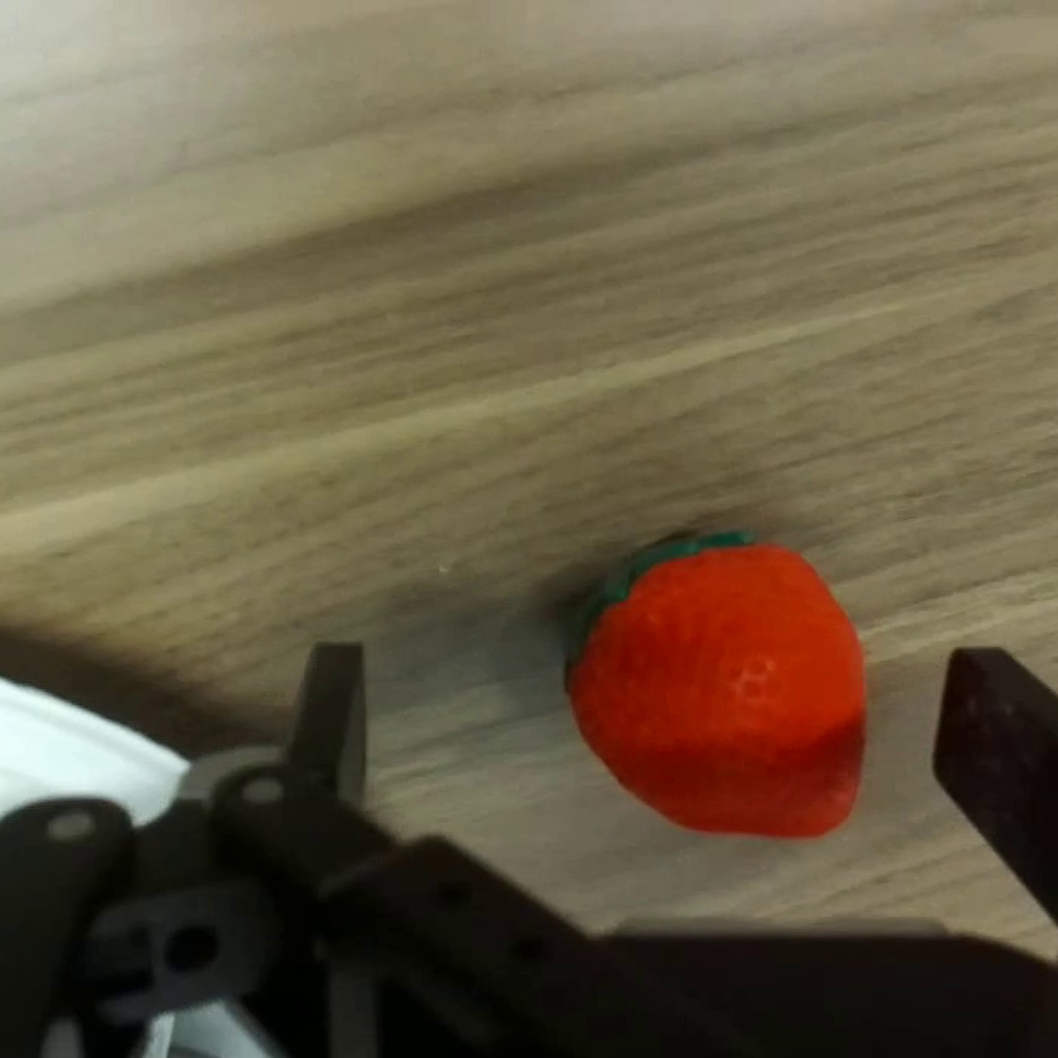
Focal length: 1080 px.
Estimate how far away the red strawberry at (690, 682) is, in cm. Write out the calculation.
True size ≈ 4.5 cm
Edge pixels: (564, 679), (866, 688)
Size in the image = √((866 − 564)² + (688 − 679)²) = 302 px
Depth = focal length × true size ÷ size in the image = 1080 × 4.5 ÷ 302 = 16.1 cm
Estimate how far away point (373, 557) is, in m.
0.185
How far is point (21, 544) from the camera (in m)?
0.180
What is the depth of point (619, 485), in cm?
18.4
